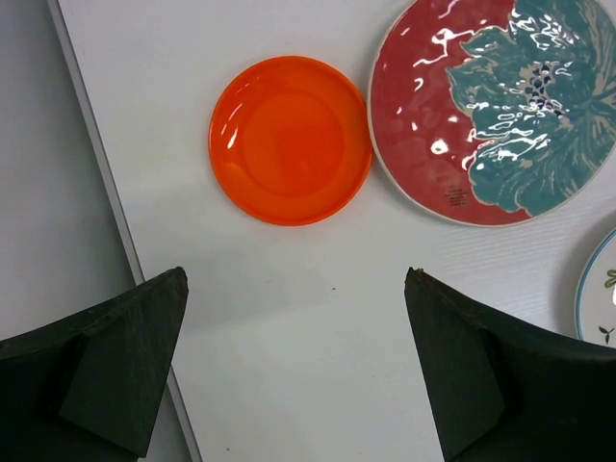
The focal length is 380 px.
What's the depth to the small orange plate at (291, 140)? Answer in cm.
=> Around 35.0cm
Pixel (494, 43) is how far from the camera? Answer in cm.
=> Around 32.4cm
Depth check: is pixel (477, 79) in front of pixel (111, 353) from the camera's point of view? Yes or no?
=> No
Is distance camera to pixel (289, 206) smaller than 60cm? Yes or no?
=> Yes
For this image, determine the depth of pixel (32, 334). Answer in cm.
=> Around 8.6cm
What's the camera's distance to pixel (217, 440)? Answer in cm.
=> Around 40.6cm
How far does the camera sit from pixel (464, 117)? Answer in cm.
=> Around 33.4cm
